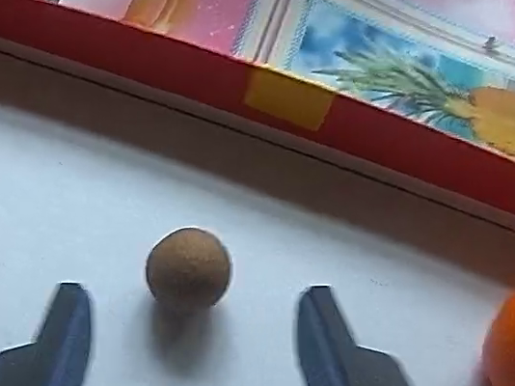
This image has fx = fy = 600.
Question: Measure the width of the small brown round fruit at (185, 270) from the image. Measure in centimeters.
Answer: That'd be about 2.1 centimetres.

